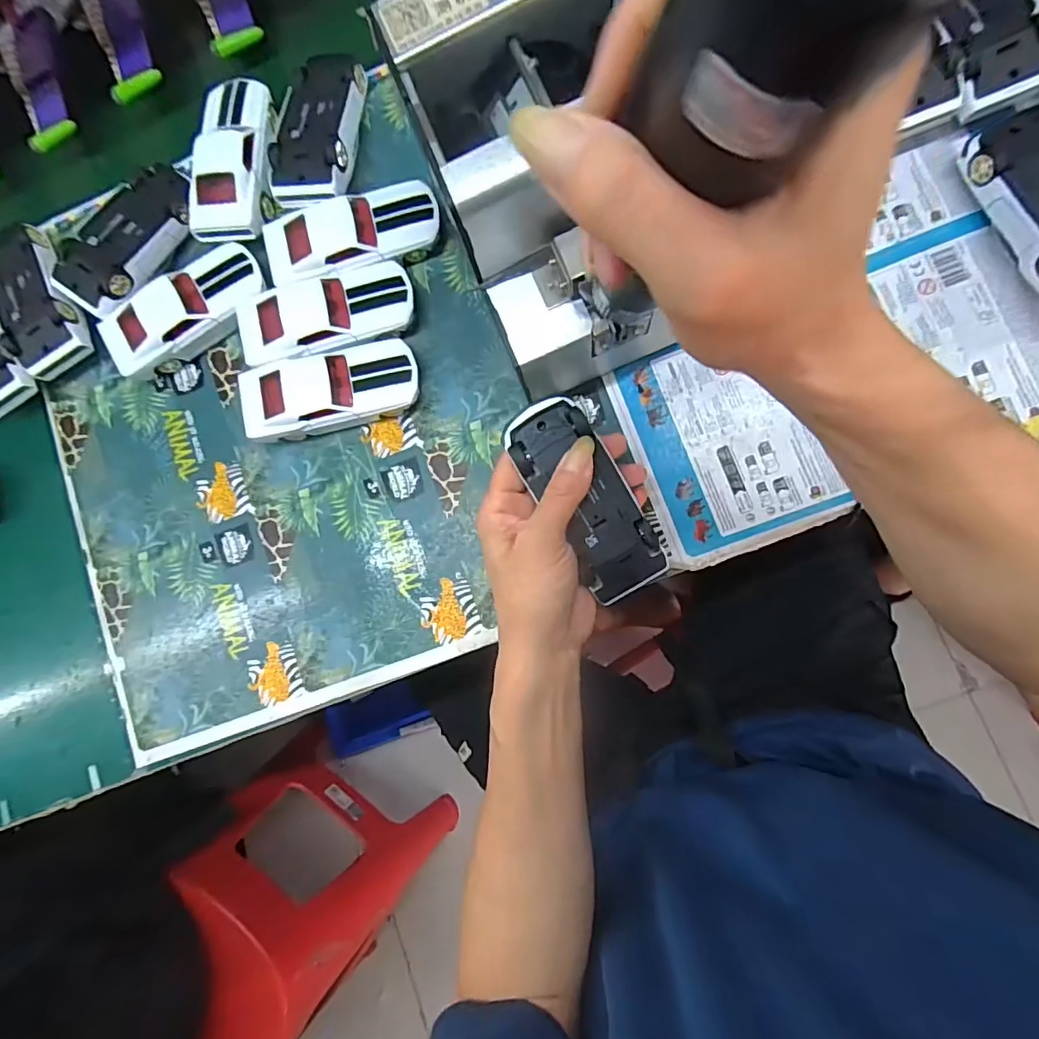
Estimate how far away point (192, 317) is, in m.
0.383
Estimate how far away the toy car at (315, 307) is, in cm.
38.8
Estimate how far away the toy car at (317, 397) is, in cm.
38.2
